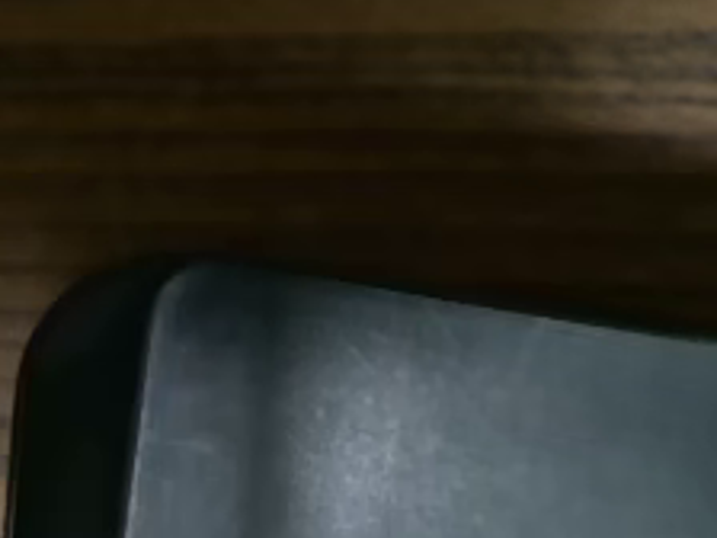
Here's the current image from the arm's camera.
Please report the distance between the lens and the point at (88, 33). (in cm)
Approximately 16.1 centimeters.
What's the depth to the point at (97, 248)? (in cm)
Depth: 16.8 centimeters.
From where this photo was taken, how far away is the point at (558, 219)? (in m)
Looks like 0.169 meters.
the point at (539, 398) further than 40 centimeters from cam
no
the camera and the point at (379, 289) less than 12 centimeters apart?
no
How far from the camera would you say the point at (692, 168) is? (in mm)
The depth is 169 millimeters.
